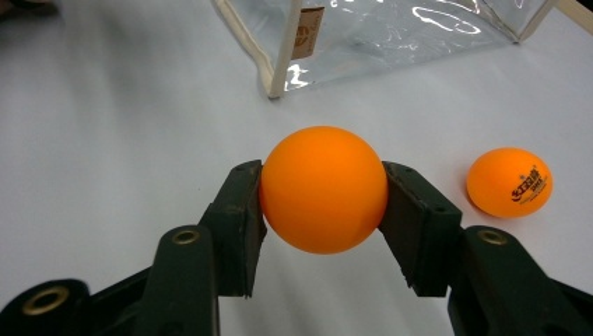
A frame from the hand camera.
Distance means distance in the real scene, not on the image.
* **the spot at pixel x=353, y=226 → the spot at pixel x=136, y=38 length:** 22.4 cm
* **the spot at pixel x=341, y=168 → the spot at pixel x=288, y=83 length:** 15.7 cm
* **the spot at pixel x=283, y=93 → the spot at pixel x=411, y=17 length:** 16.4 cm
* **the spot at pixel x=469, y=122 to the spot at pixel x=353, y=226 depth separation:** 14.4 cm
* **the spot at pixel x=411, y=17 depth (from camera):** 27.7 cm
